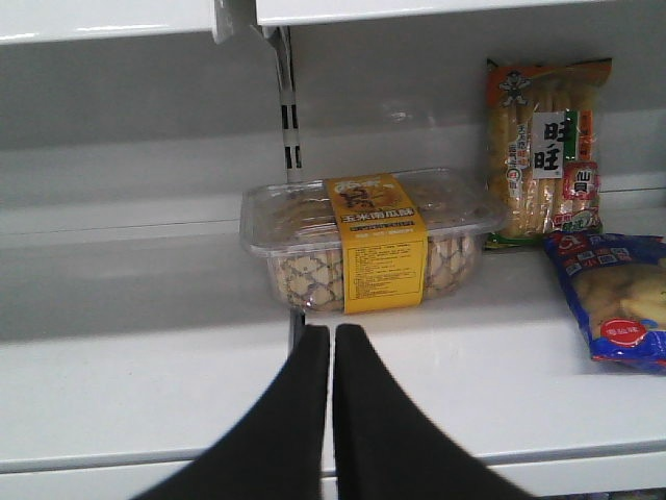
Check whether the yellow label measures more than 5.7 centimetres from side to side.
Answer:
yes
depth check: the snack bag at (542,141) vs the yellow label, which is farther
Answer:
the snack bag
